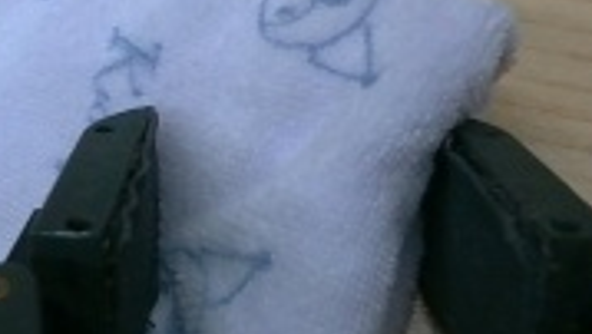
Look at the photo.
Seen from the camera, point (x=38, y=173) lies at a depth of 88 mm.
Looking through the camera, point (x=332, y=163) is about 83 mm away.
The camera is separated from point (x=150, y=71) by 92 mm.
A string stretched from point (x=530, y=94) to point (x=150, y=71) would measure 63 mm.
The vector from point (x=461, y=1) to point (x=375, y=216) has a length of 29 mm.
